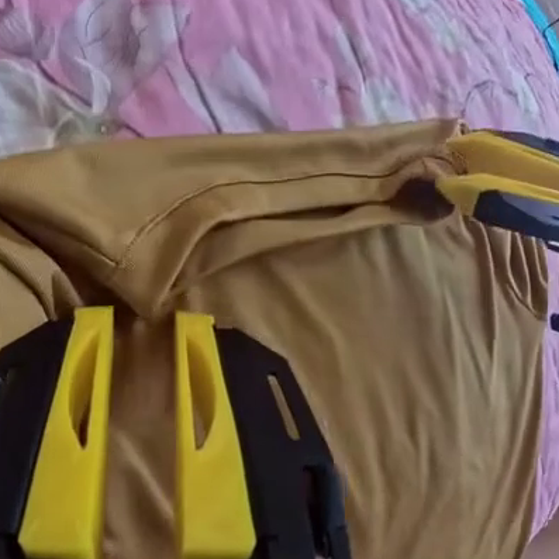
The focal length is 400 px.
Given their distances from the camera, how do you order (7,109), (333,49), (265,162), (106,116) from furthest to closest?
1. (333,49)
2. (265,162)
3. (106,116)
4. (7,109)

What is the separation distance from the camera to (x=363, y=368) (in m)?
0.28

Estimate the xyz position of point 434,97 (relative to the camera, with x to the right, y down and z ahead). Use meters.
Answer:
(0.177, -0.191, 0.402)

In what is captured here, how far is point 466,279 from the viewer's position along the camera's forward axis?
36.5cm

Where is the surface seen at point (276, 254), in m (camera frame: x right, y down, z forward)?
(-0.002, -0.016, 0.255)

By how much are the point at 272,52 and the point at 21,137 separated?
196 mm

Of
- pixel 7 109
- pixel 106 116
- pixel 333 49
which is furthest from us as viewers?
pixel 333 49

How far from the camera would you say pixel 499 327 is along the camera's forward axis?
383 millimetres

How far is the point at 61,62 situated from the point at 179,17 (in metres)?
0.09

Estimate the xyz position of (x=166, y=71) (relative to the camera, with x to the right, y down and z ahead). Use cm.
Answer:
(-6.4, -13.5, 22.9)

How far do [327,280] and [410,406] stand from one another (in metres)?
0.12

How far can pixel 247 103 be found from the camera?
0.26 meters

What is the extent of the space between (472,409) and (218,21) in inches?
14.99

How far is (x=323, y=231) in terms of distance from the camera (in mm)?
272

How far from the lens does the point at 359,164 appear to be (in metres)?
0.30

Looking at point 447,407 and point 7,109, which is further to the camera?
point 447,407

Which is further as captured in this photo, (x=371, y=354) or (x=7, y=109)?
(x=371, y=354)

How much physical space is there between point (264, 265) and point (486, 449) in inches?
11.83

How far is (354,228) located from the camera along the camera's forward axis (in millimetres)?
288

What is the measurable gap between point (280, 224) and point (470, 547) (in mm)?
383

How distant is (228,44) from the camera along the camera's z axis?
259 millimetres

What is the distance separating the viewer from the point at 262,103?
26.8cm
